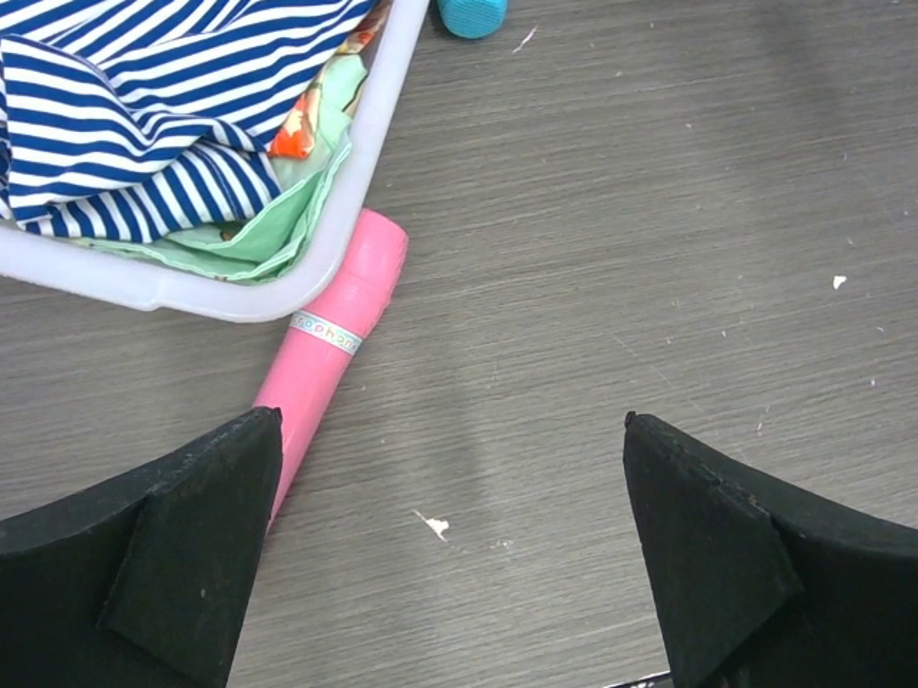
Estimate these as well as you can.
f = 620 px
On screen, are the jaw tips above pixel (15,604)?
Yes

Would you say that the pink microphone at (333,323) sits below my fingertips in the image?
No

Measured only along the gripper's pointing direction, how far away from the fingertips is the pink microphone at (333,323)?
Around 11.9 centimetres

